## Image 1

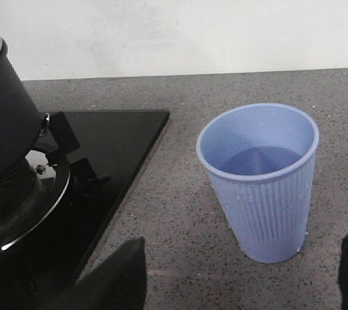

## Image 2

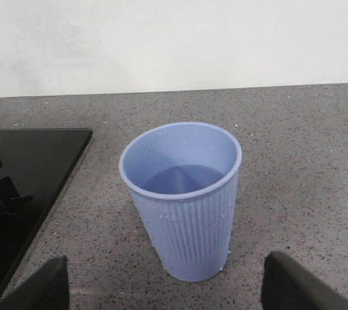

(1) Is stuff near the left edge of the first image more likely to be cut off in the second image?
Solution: Yes
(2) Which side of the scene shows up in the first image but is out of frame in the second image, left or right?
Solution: Left
